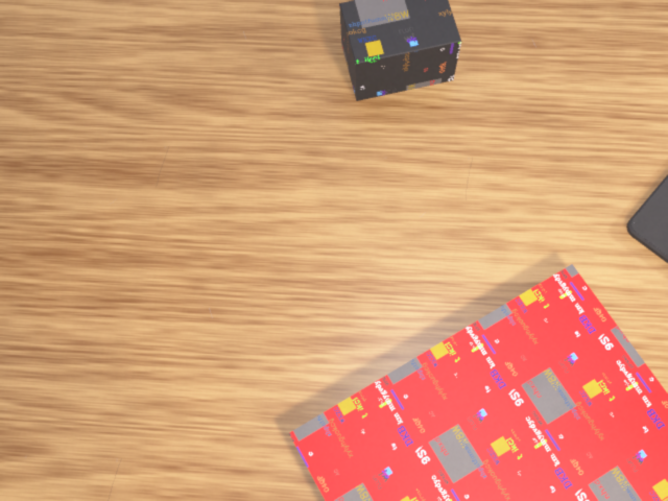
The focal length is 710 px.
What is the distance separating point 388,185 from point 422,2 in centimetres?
14.9

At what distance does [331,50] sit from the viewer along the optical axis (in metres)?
0.63

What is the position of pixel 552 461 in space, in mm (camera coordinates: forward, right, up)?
(484, 150, -145)

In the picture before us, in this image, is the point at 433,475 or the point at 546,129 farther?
the point at 546,129

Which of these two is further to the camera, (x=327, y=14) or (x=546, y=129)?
(x=327, y=14)

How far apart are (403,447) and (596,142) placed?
0.979ft

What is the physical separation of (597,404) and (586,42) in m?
0.32

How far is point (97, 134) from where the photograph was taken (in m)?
0.61

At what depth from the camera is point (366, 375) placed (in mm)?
533

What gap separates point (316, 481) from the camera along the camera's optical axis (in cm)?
48.7

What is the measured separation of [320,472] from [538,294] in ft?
0.67

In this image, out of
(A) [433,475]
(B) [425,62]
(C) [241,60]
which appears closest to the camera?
(A) [433,475]

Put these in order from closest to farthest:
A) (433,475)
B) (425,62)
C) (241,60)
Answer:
1. (433,475)
2. (425,62)
3. (241,60)

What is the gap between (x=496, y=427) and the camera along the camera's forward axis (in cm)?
49.3

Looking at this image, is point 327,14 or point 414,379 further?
point 327,14

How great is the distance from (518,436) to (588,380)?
0.213ft

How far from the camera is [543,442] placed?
0.49 metres

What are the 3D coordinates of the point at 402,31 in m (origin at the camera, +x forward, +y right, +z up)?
(0.561, 0.054, 0.174)

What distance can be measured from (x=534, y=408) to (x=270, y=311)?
0.21 metres

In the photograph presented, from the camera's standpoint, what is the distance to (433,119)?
59.9cm

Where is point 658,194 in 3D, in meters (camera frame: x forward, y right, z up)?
(0.560, 0.257, 0.044)

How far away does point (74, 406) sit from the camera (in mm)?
535

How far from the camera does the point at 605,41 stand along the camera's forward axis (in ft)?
2.02
